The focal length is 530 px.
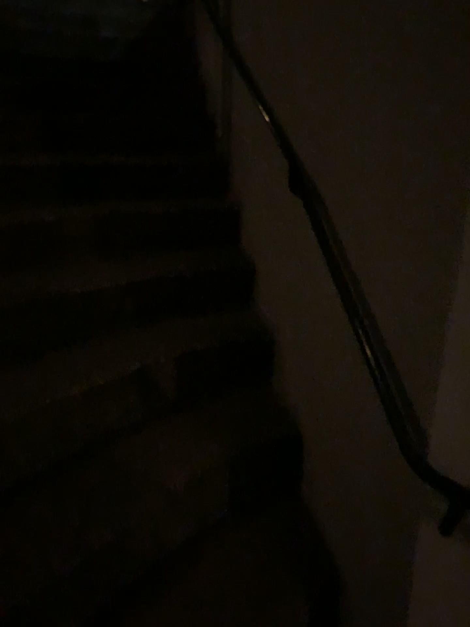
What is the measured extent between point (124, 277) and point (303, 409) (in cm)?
80

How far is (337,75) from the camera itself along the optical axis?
3.89 feet

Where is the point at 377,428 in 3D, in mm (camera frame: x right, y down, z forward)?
(292, 249, 1078)

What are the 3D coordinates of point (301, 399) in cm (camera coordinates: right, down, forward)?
(20, 27, 154)

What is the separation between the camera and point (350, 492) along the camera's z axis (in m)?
1.23

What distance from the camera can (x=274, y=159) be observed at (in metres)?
1.80

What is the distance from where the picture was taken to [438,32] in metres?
0.81

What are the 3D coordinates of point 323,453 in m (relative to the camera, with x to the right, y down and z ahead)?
(0.24, 0.39, 1.41)

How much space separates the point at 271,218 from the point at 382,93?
2.76ft

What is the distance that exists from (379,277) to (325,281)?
35cm

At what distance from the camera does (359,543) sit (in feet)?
3.86

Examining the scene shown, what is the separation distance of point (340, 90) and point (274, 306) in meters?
0.78

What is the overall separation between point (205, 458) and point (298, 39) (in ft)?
3.83

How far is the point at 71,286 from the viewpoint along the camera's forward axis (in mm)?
1736

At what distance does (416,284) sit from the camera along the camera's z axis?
89cm

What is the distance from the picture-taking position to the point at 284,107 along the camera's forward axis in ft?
5.23

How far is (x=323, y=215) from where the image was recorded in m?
1.30
